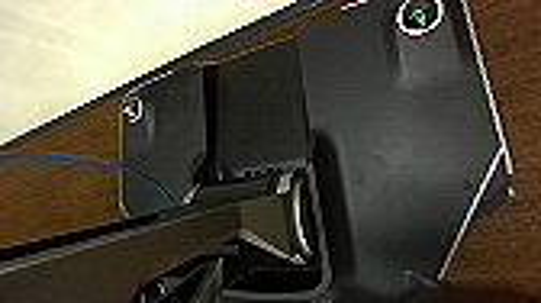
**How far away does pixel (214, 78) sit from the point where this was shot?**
Approximately 58.0 cm.

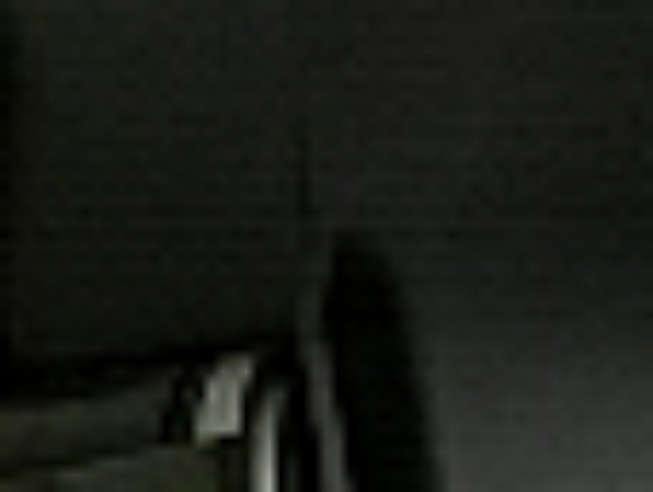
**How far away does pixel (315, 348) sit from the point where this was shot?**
Approximately 38.5 cm.

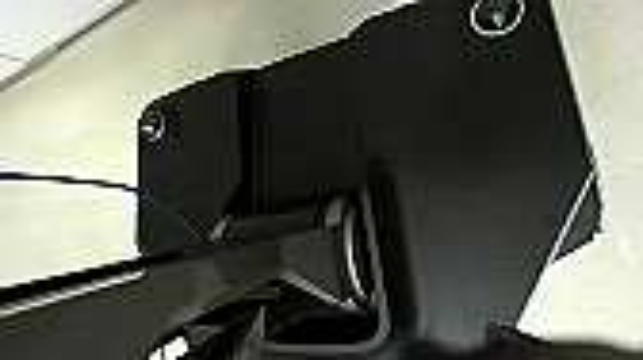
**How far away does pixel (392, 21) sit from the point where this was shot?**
Approximately 43.8 cm.

